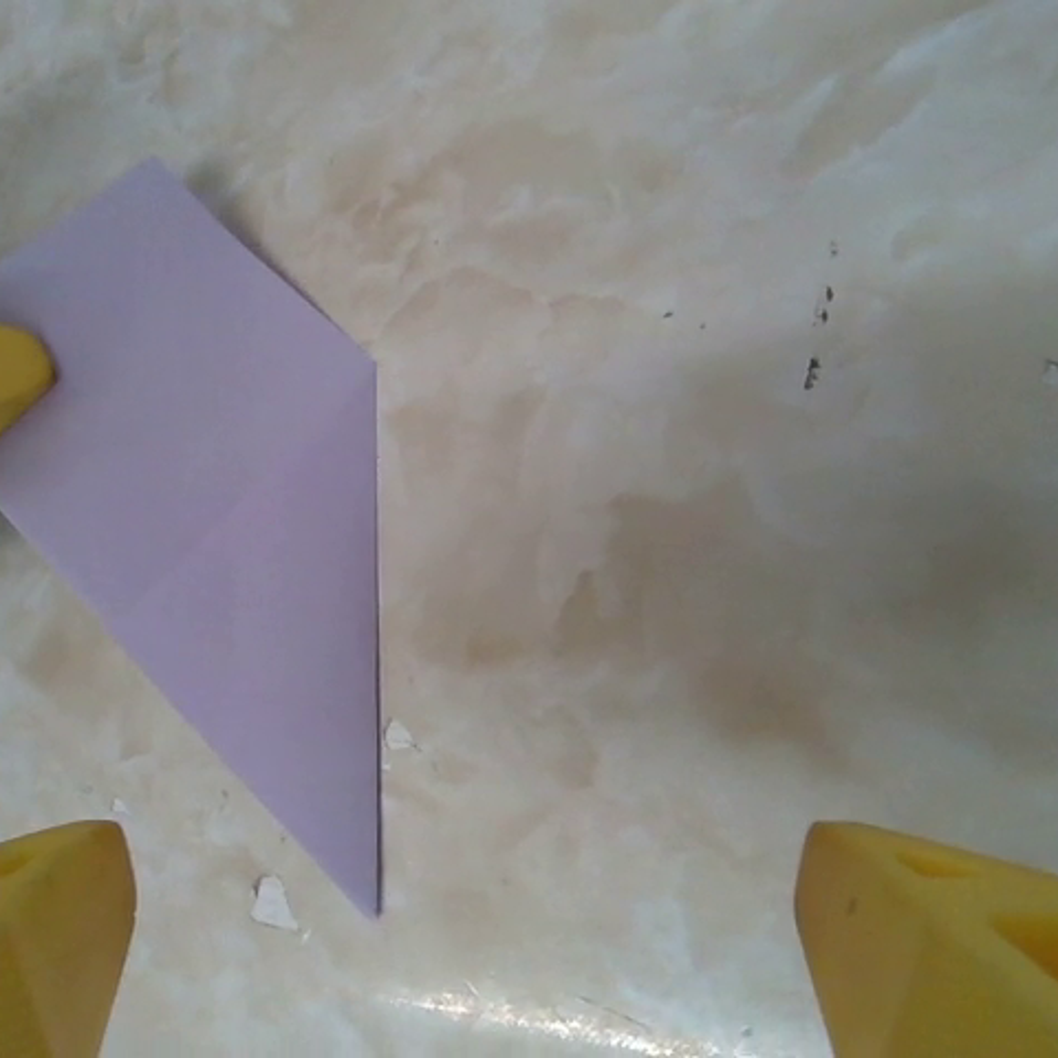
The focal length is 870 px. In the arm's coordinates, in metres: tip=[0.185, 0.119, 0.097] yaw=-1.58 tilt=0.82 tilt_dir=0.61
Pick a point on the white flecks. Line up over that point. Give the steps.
White flecks: at (276, 900)
Going straight down, the gripper lands at: (704, 791)
Offset right in the picture ≈ -0.109 m
Offset up in the picture ≈ -0.032 m
Picture right, in the arm's axes = (cos(yaw), sin(yaw)) = (cos(-1.58), sin(-1.58)) = (-0.009, -1.000)
Picture up, in the arm's axes = (-sin(yaw), cos(yaw)) = (1.000, -0.009)
Move = offset right × picture right + offset up × picture up = -0.109 × (-0.009, -1.000) + (-0.032) × (1.000, -0.009) = (-0.031, 0.109) m
New position = tip + move = (0.185, 0.119) + (-0.031, 0.109) = (0.154, 0.228) m
Distance to move = √((-0.031)² + 0.109²) = 0.113 m
Lined up already (within 0.02 m)? 0.113 ≥ 0.02, so no
